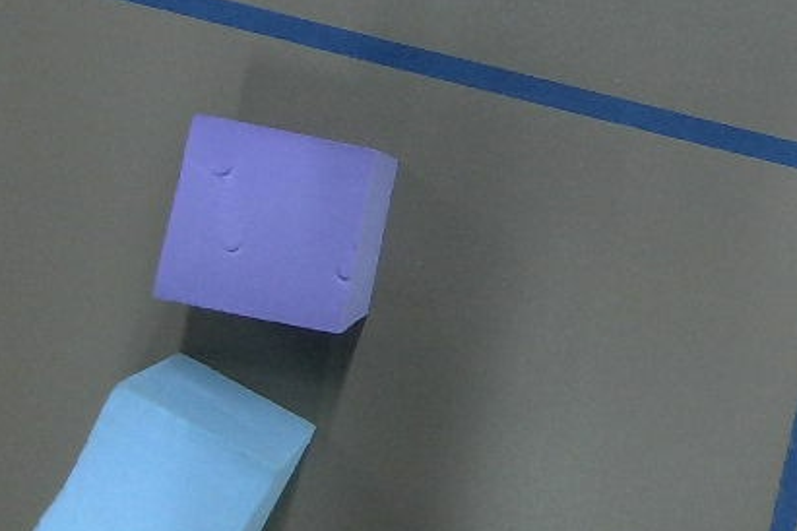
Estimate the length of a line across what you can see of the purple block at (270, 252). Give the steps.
Physical span ≈ 6.0 cm
Edge pixels: (257, 318), (295, 134)
Apparent span = √((295 - 257)² + (318 - 134)²) = 188 px
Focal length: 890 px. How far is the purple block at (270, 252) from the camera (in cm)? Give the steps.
Depth = focal length · physical span / apparent span = 890 · 6.0 / 188 = 28.4 cm
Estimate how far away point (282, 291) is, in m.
0.285
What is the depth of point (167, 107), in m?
0.348
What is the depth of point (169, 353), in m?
0.342
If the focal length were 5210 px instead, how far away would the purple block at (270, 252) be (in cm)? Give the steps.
Depth = focal length · physical span / apparent span = 5210 · 6.0 / 188 = 166.3 cm
